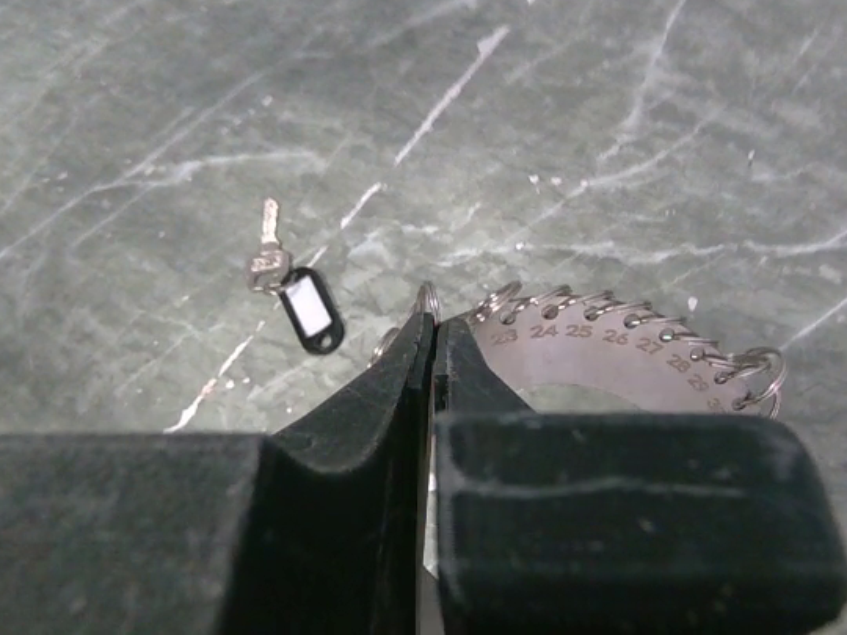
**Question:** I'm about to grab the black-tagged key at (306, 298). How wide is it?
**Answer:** 2.3 cm

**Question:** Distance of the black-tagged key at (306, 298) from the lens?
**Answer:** 30.0 cm

